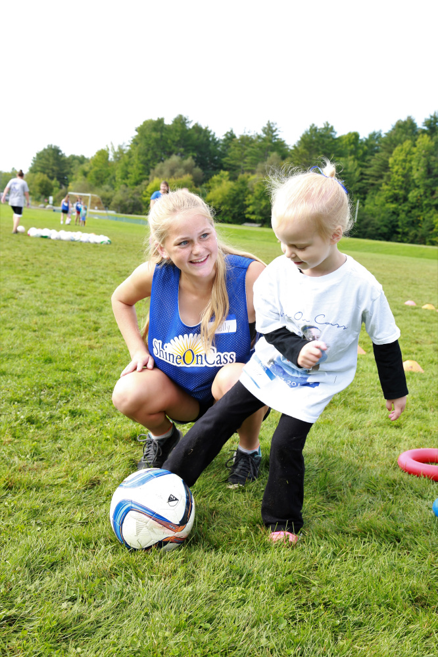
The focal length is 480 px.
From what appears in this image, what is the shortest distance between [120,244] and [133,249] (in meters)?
1.73

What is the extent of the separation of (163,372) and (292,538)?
46.2 inches

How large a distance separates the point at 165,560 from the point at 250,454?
93 cm

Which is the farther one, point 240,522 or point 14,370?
point 14,370

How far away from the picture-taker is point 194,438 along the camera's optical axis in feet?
7.82

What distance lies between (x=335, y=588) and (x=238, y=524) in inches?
23.1

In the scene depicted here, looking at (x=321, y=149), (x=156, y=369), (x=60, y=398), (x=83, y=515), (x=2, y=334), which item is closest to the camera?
(x=83, y=515)

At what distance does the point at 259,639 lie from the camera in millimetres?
1685

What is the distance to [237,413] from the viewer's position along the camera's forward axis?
7.87 feet

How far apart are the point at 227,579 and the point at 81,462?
1.26 metres

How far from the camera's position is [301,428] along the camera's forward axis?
2.21 m

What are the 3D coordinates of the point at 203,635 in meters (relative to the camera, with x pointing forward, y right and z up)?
(1.67, -0.05, -1.07)

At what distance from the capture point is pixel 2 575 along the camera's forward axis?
1.90m

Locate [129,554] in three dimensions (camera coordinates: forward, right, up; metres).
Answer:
(2.08, -0.39, -0.98)

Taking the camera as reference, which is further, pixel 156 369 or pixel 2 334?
pixel 2 334

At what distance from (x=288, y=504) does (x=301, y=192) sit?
55.9 inches

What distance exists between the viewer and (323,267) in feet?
7.25

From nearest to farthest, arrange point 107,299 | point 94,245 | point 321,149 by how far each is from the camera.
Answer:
point 107,299 → point 94,245 → point 321,149

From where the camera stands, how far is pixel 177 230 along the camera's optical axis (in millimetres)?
2502

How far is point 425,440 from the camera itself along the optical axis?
351 cm

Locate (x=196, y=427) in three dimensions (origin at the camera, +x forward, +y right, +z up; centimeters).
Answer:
(241, -11, -50)

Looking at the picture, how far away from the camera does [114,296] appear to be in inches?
123

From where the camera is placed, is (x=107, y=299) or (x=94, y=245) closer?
(x=107, y=299)
